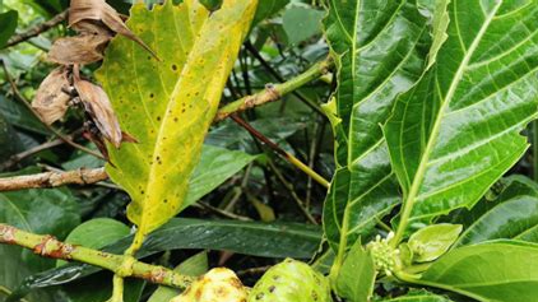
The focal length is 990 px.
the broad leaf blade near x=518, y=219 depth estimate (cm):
65.5
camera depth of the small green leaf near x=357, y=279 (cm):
56.7
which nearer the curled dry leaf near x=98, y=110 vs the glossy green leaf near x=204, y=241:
curled dry leaf
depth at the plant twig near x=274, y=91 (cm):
65.7
